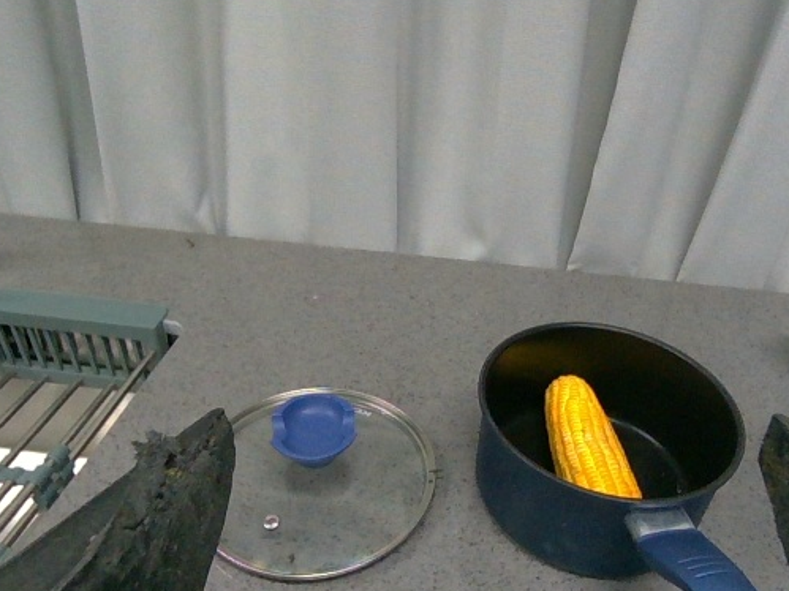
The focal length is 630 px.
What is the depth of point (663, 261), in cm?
72.2
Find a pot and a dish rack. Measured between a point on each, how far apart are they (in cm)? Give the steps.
Pot: pixel (562, 522), depth ≈ 37.0 cm
Dish rack: pixel (26, 403), depth ≈ 60.4 cm
Difference across the image ≈ 47.0 cm
Depth difference = 60.4 - 37.0 = 23.4 cm
Distance = √(difference across the image² + depth difference²) = √(47.0² + 23.4²) = 52.5 cm
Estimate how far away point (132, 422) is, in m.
0.50
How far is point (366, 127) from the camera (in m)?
0.66
